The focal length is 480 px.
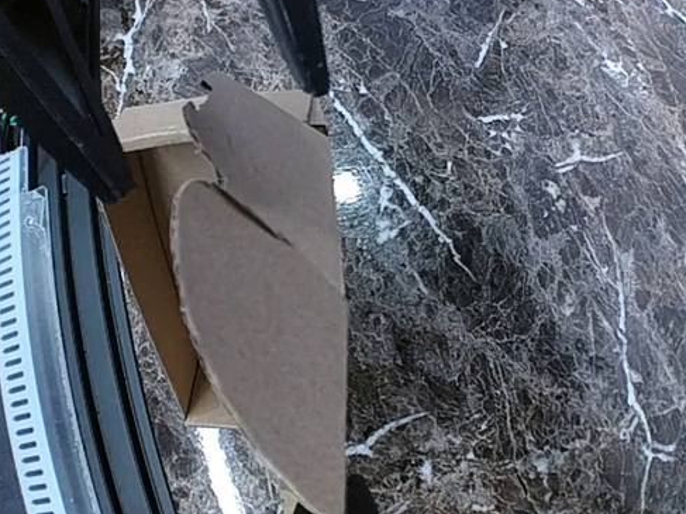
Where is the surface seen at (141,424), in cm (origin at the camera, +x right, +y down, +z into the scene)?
(-13.9, 11.6, 30.0)

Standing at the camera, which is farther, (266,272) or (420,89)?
(420,89)

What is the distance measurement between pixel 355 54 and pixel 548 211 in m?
0.204

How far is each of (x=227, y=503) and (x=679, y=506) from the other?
0.333 metres

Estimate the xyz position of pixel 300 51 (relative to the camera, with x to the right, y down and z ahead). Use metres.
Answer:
(-0.008, -0.039, 0.086)

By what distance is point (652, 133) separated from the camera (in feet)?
1.184

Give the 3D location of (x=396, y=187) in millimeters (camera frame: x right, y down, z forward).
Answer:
(39, -50, 348)

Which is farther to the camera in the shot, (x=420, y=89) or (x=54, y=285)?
(x=420, y=89)

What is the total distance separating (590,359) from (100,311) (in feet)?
1.168

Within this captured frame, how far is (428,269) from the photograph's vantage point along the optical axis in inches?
12.98

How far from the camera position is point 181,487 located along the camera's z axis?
0.288 m

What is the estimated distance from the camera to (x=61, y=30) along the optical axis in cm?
8.9

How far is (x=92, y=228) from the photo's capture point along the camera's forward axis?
0.343m

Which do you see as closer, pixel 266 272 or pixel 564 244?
pixel 266 272

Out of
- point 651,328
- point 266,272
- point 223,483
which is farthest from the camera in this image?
point 651,328

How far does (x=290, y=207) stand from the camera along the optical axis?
0.342 feet

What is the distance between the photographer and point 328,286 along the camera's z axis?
8.9 centimetres

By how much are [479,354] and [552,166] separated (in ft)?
0.522

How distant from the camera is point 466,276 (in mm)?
328

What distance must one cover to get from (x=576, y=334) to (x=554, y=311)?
0.024 metres

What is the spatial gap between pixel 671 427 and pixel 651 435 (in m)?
0.020

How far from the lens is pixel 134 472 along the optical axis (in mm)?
291

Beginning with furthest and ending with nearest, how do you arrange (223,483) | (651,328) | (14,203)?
1. (14,203)
2. (651,328)
3. (223,483)
